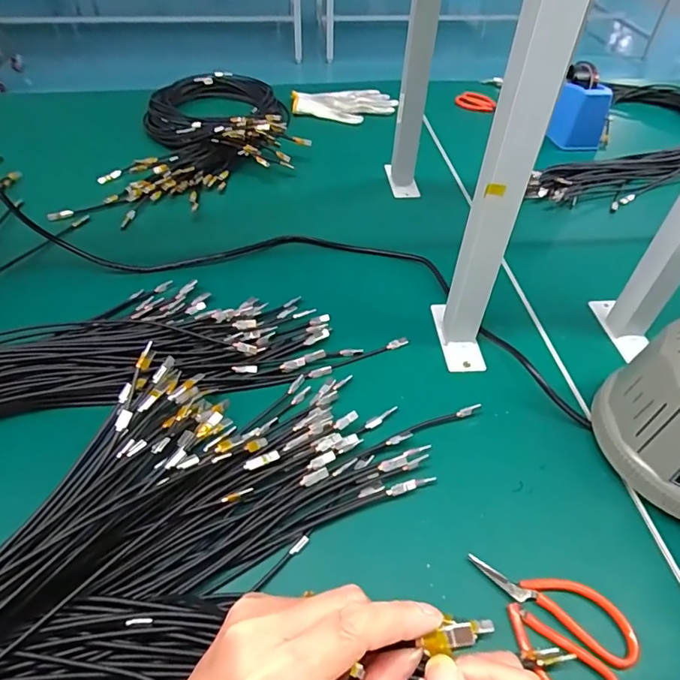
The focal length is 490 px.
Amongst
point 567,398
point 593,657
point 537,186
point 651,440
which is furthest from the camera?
point 537,186

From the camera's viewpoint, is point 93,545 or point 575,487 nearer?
point 93,545

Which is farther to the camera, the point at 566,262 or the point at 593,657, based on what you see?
the point at 566,262

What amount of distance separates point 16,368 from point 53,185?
466 mm

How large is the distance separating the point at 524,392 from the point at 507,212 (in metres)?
0.180

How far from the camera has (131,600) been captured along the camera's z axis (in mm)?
330

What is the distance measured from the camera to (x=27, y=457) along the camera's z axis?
46.4 cm

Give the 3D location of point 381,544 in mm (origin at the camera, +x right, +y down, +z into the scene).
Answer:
(32, 159, 380)

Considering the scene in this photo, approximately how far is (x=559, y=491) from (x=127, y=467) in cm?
35.1

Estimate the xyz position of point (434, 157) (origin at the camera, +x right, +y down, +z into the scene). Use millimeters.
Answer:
(139, -270, 721)

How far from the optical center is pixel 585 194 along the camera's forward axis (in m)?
0.757

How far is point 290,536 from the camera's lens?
376 mm

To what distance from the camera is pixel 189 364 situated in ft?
1.573

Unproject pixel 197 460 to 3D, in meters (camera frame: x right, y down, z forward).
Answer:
(-0.110, 0.093, 0.376)

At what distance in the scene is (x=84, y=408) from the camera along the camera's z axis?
47.8 centimetres

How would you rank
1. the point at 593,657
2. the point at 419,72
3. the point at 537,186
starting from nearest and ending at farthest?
1. the point at 593,657
2. the point at 419,72
3. the point at 537,186

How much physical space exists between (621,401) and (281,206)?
524 millimetres

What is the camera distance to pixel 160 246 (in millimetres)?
671

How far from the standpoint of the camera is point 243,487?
0.389 meters

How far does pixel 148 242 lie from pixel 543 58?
528 mm

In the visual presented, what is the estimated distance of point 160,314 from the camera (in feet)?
1.790

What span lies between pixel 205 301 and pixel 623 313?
46.2 cm

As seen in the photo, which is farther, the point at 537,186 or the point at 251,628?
the point at 537,186
